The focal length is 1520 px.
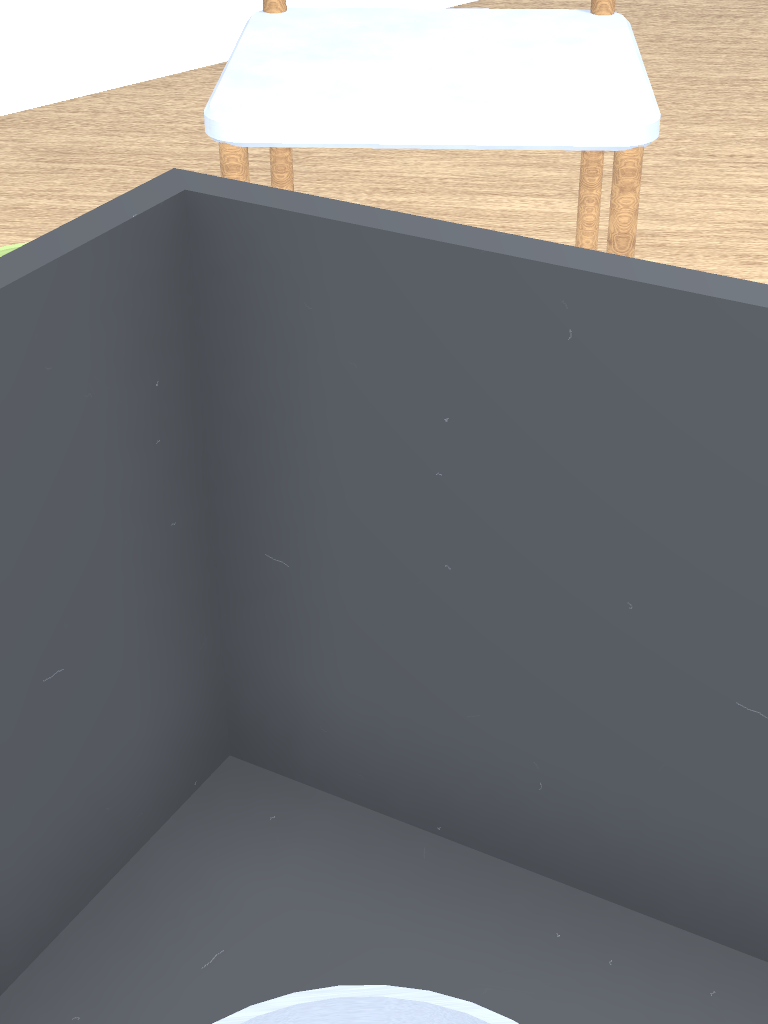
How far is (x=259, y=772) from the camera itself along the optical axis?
423mm

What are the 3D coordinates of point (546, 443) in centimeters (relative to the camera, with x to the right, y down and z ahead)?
(3.5, -1.5, 32.5)

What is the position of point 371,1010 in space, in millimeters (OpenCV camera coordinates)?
(-3, 103, 314)

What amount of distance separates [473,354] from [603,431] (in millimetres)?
32

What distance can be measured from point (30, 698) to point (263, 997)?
9.1 cm

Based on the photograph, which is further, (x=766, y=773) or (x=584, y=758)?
(x=584, y=758)

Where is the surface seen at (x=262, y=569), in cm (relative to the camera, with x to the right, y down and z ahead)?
(-3.1, 1.5, 38.7)

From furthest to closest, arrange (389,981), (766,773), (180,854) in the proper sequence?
1. (180,854)
2. (389,981)
3. (766,773)

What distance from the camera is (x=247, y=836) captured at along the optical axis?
1.320ft

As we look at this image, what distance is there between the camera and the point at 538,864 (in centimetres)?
38.8

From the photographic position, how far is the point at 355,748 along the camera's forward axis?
40.2 centimetres

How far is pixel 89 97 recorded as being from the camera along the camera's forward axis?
118.77 inches

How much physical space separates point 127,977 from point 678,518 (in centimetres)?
17.1

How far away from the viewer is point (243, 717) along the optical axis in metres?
0.419

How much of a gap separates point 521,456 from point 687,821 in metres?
0.098

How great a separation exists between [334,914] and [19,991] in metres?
0.078

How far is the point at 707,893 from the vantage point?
0.364 m

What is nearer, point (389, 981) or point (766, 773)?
point (766, 773)

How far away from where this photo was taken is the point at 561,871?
0.385 metres

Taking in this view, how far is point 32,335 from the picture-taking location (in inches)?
12.09

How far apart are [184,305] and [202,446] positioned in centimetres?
3.9

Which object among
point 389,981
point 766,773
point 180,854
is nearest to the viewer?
point 766,773
